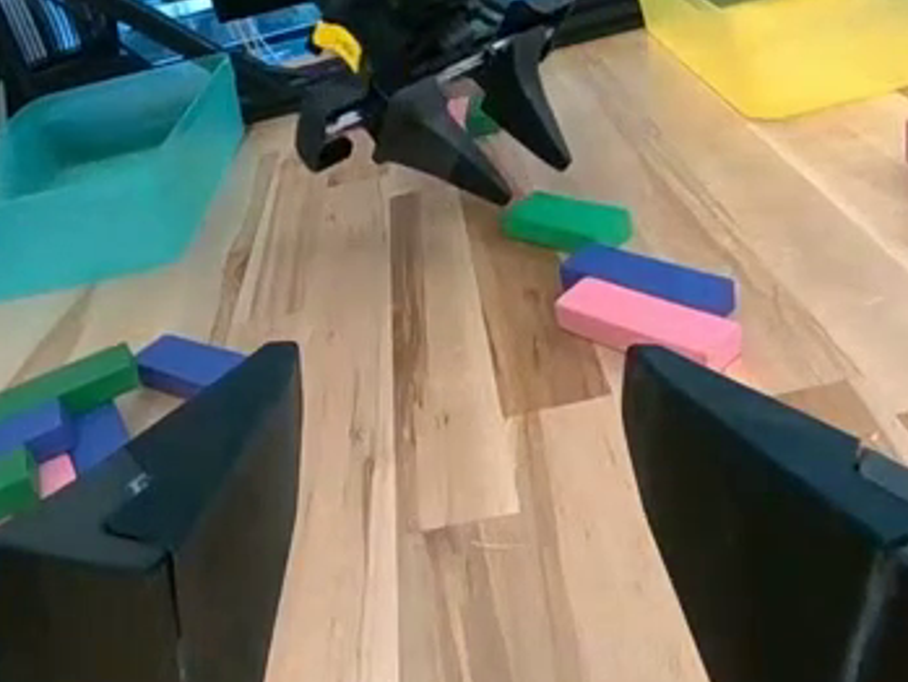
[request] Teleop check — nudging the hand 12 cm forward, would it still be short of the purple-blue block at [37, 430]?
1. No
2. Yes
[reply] 2. Yes
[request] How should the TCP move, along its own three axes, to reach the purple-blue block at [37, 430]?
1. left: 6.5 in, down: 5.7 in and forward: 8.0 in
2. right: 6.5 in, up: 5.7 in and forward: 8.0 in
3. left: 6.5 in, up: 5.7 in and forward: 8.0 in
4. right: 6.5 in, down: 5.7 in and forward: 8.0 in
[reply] 1. left: 6.5 in, down: 5.7 in and forward: 8.0 in
